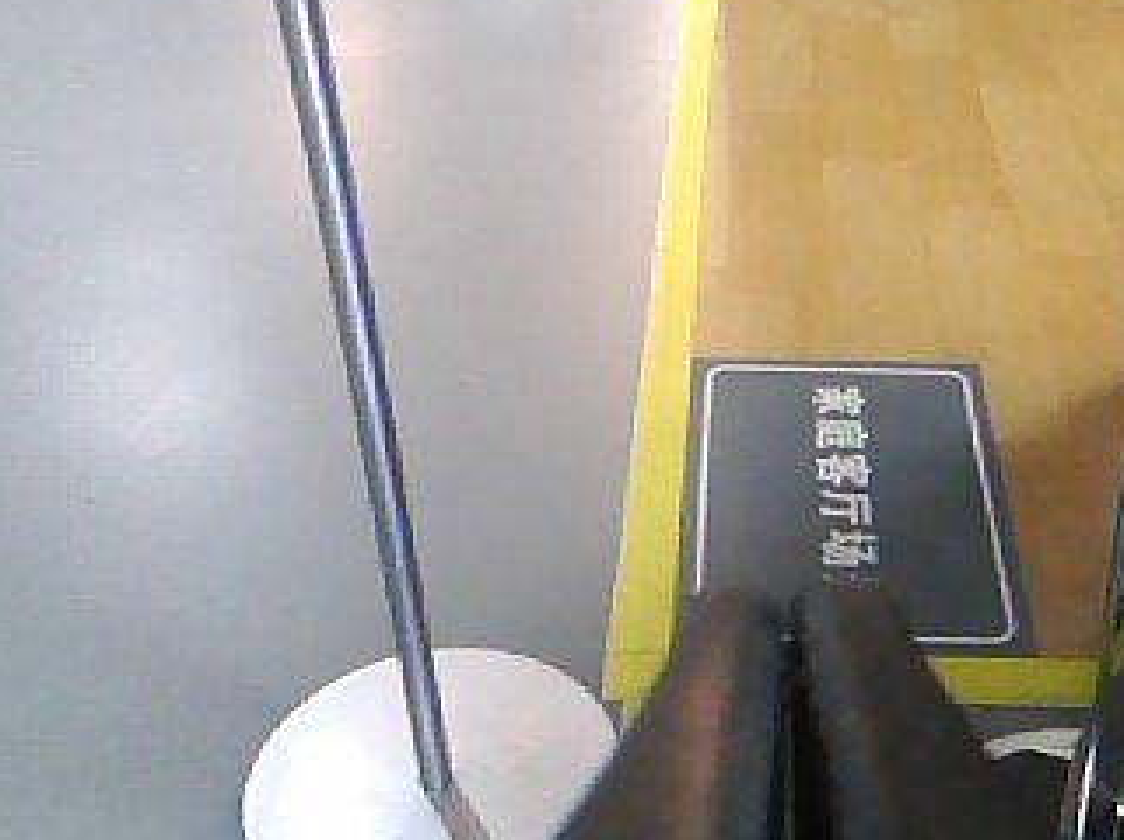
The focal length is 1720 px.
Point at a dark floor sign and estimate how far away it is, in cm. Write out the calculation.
Position in the image: (835, 470)
Edge pixels: (687, 503), (1006, 509)
Size in pixels = √((1006 − 687)² + (509 − 503)²) = 319 px
Physical size ≈ 29.6 cm
Depth = focal length × physical size ÷ size in pixels = 1720 × 29.6 ÷ 319 = 159.6 cm
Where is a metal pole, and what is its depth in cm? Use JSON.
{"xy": [327, 166], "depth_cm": 99.3}
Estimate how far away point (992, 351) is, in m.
1.838
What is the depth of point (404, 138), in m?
2.261
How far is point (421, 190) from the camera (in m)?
2.133
